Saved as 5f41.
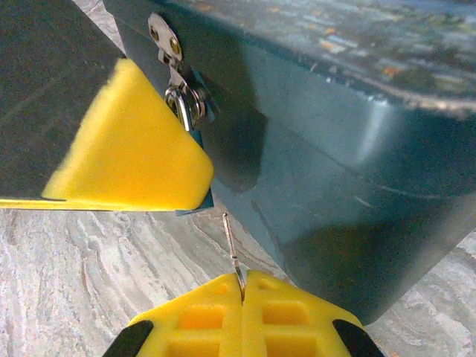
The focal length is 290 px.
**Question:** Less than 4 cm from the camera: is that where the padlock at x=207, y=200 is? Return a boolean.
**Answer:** False

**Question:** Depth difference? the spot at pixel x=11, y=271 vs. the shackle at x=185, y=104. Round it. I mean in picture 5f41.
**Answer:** 11 cm

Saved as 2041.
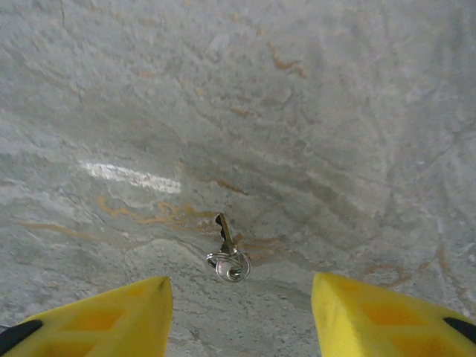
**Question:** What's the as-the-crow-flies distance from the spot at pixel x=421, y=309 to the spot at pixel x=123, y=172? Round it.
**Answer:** 10 cm

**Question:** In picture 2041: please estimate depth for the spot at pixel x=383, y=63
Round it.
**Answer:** 9 cm

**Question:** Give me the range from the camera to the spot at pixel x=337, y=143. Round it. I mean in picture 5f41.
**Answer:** 5 cm

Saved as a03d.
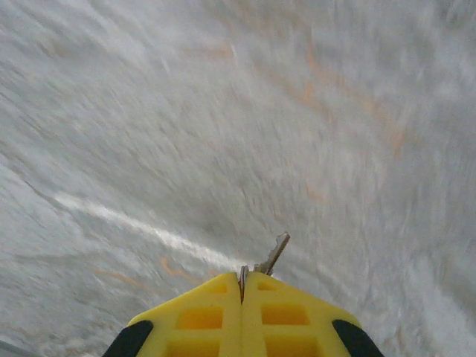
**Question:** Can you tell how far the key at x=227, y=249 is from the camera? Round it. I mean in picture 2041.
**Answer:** 12 cm

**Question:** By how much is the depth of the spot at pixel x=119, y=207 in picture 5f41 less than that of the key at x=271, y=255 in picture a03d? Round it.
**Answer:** 9 cm

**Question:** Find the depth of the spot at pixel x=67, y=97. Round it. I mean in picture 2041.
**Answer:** 11 cm

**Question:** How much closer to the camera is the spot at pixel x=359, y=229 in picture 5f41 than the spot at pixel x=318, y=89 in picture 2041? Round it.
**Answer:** 3 cm

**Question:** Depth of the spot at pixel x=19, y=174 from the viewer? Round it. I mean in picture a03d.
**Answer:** 16 cm

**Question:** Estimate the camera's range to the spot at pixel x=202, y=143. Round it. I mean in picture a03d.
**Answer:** 15 cm

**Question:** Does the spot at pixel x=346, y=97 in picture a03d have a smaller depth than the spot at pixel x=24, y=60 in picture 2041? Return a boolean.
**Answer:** False

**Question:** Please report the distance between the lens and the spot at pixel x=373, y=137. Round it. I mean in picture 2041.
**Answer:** 10 cm

